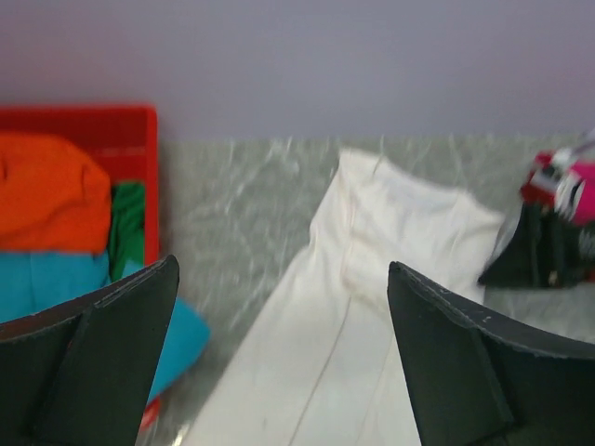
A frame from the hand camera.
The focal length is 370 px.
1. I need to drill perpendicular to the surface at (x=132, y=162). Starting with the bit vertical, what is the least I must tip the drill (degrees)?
2°
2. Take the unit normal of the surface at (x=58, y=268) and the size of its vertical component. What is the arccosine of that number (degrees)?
14°
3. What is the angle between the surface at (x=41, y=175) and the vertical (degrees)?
87°
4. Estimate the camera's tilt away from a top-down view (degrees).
37°
